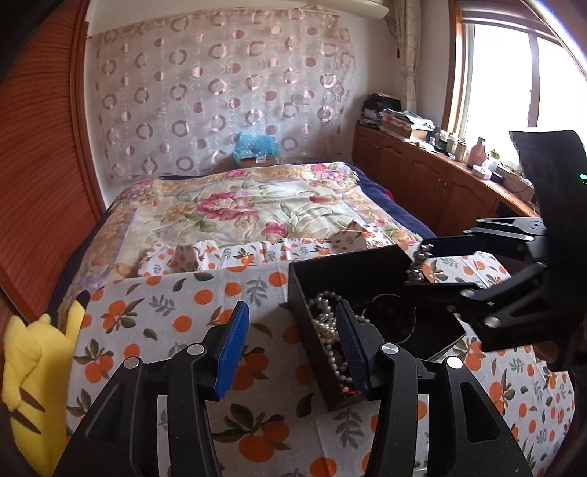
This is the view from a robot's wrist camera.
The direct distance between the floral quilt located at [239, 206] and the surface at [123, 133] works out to 144 centimetres.
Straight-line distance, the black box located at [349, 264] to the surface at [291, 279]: 6 centimetres.
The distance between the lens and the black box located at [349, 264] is 22 centimetres.
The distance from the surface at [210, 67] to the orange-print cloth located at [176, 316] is 188 centimetres.
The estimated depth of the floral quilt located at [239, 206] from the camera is 96 centimetres.
